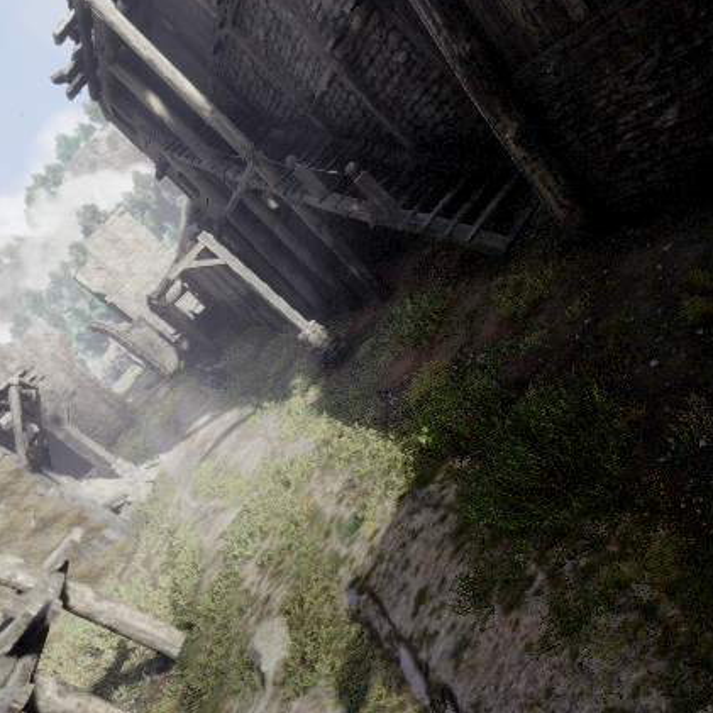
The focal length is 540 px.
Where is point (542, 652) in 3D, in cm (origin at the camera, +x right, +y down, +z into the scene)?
(133, 211, 392)

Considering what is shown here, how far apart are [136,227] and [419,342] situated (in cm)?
3720

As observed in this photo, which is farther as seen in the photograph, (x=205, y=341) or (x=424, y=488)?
(x=205, y=341)

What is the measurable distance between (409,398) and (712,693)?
6.72m

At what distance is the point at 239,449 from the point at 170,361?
1137 inches

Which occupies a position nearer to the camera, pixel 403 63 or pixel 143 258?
pixel 403 63

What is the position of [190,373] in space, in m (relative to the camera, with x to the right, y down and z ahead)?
(-10.73, 1.05, 35.62)

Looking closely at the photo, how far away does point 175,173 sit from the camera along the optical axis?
19093 mm

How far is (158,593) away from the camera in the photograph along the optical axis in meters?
12.7

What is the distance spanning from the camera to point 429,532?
6.08m

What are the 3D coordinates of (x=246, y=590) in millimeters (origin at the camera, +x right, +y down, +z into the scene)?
(-1741, 3699, 8846)

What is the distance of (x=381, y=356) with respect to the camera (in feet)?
40.0

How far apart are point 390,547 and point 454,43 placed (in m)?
6.31

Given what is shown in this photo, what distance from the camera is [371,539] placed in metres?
6.99

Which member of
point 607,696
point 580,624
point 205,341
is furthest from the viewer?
point 205,341

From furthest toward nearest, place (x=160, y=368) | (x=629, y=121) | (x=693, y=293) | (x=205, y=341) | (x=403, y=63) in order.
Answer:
(x=160, y=368) > (x=205, y=341) > (x=403, y=63) > (x=629, y=121) > (x=693, y=293)

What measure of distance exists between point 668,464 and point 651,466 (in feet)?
0.77

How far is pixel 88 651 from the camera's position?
13.9 m

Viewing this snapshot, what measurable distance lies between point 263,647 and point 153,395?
3659cm

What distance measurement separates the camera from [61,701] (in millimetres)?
6944

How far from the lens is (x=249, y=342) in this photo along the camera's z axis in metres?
28.4

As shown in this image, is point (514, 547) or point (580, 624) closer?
point (580, 624)

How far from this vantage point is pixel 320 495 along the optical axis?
9.25 m
